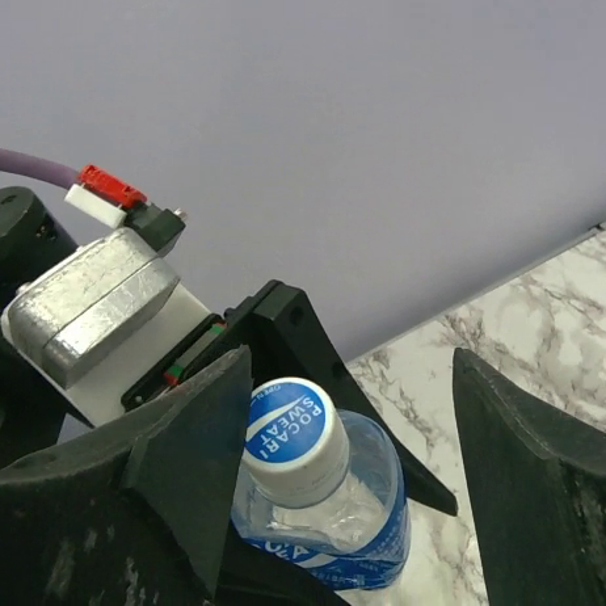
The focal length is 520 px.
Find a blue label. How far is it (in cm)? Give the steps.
Location: (286, 436)
Edge pixels: (281, 462), (292, 383)
Size in pixels = sqrt((292 - 281)**2 + (462 - 383)**2) = 80 px
Actual size ~ 2.3 cm
Depth = focal length * actual size / size in pixels = 520 * 2.3 / 80 = 14.9 cm
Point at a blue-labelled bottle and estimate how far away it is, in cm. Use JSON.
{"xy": [319, 501], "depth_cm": 16.1}
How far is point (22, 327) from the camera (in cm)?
14.3
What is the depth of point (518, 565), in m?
0.084
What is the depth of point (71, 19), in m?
0.436
